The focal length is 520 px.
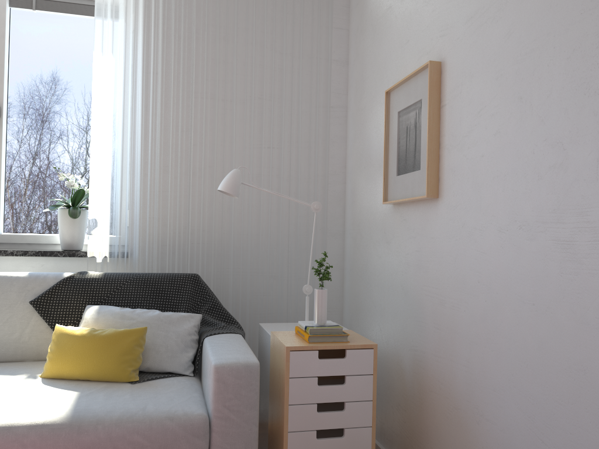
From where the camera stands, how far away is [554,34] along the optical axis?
1392 millimetres

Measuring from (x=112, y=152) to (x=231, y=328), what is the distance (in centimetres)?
112

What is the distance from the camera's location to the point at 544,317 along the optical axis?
4.59ft

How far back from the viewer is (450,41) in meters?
1.93

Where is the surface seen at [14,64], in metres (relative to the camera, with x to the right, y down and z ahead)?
(-1.58, -0.94, 2.88)

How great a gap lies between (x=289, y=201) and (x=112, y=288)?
3.43 ft

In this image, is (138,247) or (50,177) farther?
(50,177)

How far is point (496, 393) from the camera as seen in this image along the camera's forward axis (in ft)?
5.25

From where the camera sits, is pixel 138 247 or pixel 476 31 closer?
pixel 476 31

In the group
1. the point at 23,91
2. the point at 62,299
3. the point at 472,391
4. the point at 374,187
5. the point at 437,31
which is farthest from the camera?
the point at 23,91

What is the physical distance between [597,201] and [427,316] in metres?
0.92

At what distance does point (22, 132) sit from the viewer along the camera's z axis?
2888 mm

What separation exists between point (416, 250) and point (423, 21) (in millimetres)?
947

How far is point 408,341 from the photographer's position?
221cm

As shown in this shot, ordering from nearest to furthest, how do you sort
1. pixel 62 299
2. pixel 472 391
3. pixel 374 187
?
1. pixel 472 391
2. pixel 62 299
3. pixel 374 187

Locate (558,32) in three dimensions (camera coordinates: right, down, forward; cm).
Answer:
(69, -53, 138)

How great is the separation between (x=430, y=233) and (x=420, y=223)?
90mm

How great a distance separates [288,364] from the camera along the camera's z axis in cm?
185

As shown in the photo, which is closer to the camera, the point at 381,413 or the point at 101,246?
the point at 381,413

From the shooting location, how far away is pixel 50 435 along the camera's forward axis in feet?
5.34

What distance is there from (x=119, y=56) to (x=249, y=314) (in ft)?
5.01

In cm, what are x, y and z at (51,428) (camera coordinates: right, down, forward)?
(-78, 62, 164)

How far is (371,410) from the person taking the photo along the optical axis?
6.31 feet
